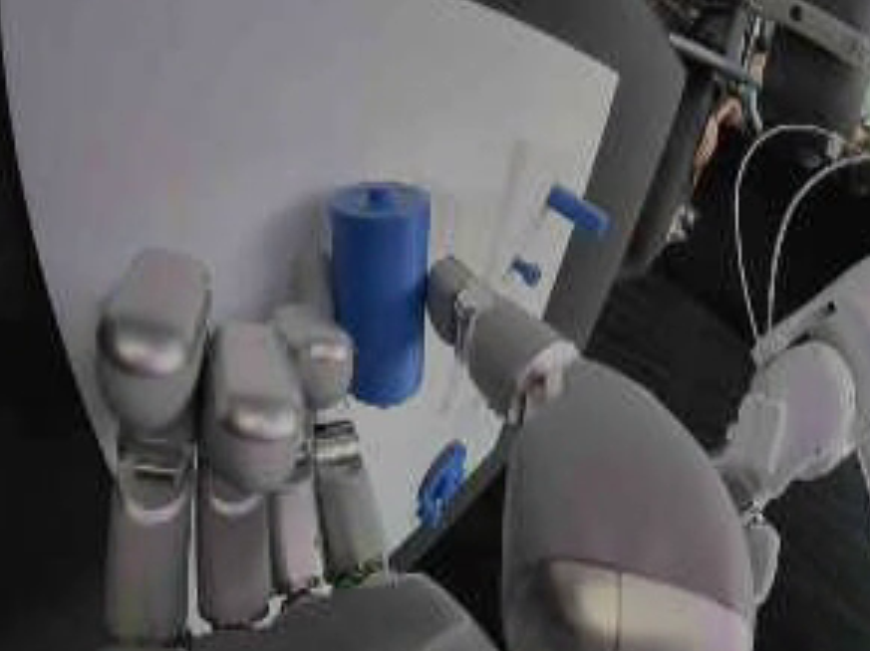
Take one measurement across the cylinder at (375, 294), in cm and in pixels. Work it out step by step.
True size ≈ 3.1 cm
Edge pixels: (333, 294), (423, 294)
Size in pixels = 423 − 333 = 90 px
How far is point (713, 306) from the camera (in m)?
2.428
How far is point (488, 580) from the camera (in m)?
0.893
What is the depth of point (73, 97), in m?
0.068
